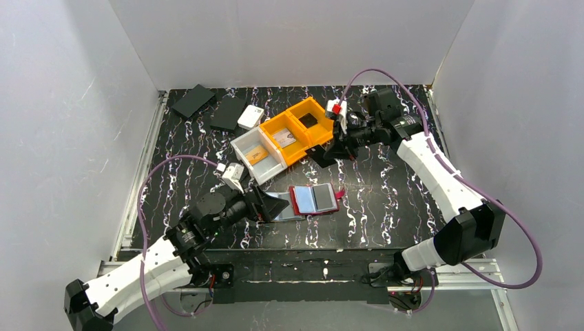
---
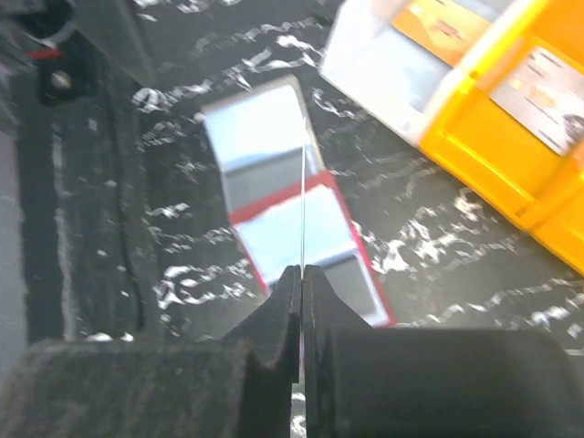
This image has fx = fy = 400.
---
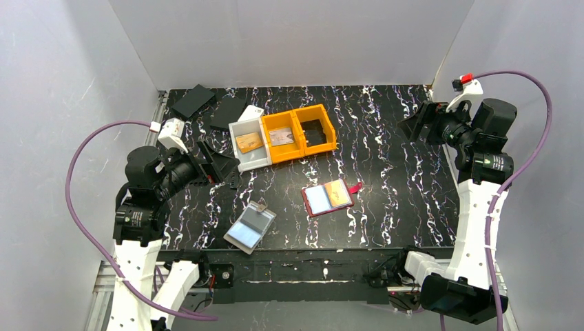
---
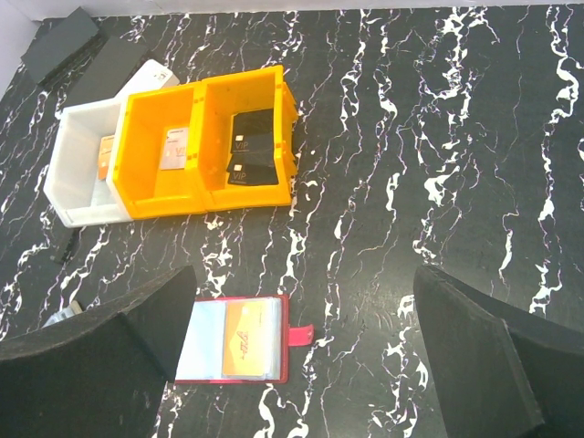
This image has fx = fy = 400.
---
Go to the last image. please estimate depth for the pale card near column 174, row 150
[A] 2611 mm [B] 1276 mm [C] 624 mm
[C]
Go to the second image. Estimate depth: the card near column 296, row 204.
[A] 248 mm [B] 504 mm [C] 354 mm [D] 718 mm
[C]
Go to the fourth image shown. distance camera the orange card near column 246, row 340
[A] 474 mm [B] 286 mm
[A]
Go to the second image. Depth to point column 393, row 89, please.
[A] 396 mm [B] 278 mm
[A]
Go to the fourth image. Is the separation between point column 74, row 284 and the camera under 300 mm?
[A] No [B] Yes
[A]
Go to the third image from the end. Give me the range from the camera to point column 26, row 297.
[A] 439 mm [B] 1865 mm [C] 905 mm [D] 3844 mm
[A]
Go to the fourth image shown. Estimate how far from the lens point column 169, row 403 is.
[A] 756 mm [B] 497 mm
[B]
